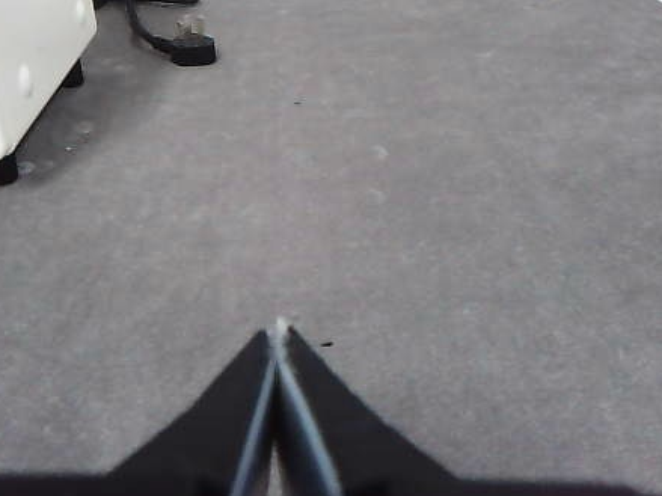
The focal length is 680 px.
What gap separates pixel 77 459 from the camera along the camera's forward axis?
243 mm

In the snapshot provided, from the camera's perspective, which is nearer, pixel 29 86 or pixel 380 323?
pixel 380 323

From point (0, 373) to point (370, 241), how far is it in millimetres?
184

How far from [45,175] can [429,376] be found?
258 millimetres

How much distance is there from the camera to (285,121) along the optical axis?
1.534 feet

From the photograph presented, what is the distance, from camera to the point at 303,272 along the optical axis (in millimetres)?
334

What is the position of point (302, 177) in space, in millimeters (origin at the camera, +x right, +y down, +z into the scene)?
(-17, -43, 407)

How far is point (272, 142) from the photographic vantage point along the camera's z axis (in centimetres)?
44.2

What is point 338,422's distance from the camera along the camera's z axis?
0.09m

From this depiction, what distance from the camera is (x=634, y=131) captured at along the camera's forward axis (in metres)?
0.46

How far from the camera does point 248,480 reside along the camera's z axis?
0.09m

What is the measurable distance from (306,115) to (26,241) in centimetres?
21.3

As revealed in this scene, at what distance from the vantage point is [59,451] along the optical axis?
0.24m

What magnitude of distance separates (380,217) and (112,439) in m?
0.19

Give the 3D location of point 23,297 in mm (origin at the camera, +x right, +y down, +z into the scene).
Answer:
(-143, 23, 310)

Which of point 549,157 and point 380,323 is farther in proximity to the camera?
point 549,157

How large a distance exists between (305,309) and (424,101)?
0.801ft

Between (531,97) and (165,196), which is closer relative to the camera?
(165,196)

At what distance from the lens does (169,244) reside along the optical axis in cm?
34.7

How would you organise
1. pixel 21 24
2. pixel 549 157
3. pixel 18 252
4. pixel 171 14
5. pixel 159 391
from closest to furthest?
pixel 159 391, pixel 18 252, pixel 21 24, pixel 549 157, pixel 171 14

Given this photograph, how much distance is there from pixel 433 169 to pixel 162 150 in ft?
0.56

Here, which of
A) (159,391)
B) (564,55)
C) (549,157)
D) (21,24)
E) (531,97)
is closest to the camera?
(159,391)

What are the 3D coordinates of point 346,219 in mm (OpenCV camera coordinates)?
(8, -16, 372)
